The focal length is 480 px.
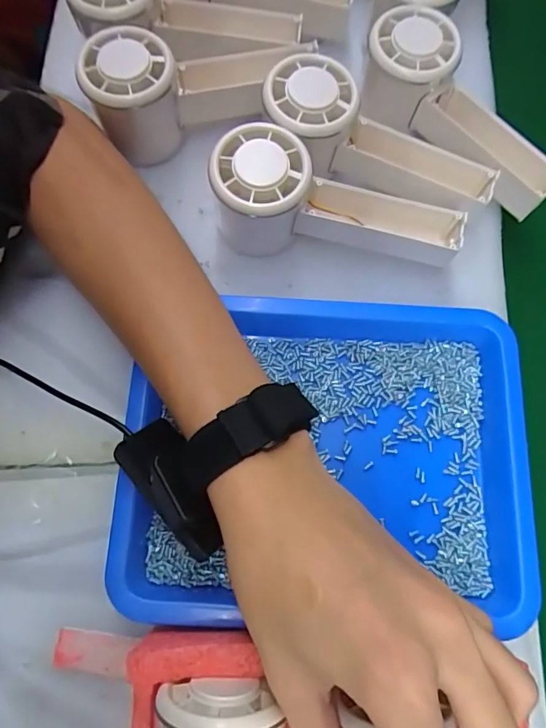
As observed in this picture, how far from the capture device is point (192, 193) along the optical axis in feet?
1.066

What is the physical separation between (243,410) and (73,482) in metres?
0.135

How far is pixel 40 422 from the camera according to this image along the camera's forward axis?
28.0cm

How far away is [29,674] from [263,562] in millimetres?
167

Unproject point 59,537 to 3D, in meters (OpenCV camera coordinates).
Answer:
(-0.120, 0.097, 0.266)

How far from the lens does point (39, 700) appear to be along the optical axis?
0.808ft

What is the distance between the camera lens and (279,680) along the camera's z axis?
0.181 m

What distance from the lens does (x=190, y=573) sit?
258 mm

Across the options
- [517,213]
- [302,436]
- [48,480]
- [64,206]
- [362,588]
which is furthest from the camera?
[517,213]

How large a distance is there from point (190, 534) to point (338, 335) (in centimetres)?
14.5

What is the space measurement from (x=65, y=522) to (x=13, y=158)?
19.6 cm

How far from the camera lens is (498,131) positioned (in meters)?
0.298

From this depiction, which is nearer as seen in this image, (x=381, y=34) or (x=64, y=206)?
(x=64, y=206)

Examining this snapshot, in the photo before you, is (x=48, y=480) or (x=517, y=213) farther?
(x=517, y=213)

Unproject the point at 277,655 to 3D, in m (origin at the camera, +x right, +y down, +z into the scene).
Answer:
(0.002, 0.110, 0.179)

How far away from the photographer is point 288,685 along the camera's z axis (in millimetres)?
179

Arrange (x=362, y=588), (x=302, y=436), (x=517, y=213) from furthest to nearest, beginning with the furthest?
(x=517, y=213) > (x=302, y=436) > (x=362, y=588)

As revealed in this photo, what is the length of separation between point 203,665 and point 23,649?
4.37 inches

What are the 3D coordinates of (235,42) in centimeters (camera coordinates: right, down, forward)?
(-2.4, -21.1, 31.2)

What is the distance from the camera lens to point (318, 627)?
0.167 m

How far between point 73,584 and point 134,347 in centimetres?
13.6

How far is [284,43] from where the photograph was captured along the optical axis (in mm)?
310

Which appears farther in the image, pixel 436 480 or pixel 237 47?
pixel 237 47
